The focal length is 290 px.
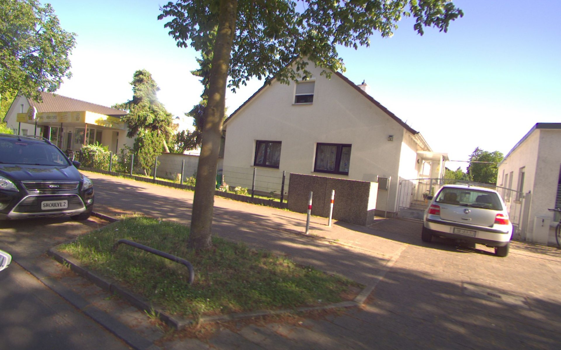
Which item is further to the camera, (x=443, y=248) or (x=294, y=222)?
(x=294, y=222)

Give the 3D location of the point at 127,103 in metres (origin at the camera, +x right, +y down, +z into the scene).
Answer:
(-9.51, -4.73, 17.77)

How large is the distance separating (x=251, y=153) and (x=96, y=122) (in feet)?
37.4

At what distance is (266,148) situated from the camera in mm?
13982

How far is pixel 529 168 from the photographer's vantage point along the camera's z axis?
9.68 metres

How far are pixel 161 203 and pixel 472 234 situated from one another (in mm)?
8258

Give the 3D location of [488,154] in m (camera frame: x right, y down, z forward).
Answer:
(54.54, -7.21, 76.12)

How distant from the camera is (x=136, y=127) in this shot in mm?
17883

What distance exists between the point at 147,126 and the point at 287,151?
1022 cm

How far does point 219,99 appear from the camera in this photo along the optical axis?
4293 mm

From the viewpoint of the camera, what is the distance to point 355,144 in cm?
1146

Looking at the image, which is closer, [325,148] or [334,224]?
[334,224]

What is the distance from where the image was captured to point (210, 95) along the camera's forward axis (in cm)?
427

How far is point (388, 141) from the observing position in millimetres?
10759

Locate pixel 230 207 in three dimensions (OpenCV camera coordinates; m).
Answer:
(-1.64, 0.78, 9.28)

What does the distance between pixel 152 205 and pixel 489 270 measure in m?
8.20

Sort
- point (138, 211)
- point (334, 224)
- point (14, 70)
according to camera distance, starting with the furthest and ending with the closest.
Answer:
point (14, 70)
point (334, 224)
point (138, 211)

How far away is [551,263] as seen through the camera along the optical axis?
6300 mm

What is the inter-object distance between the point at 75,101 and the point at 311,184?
37.2 m

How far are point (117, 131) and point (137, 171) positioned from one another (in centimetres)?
613

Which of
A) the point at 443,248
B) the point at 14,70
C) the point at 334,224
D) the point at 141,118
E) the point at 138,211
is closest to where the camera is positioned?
the point at 443,248

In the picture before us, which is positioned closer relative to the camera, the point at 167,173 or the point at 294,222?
the point at 294,222

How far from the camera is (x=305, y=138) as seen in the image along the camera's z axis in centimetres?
1262
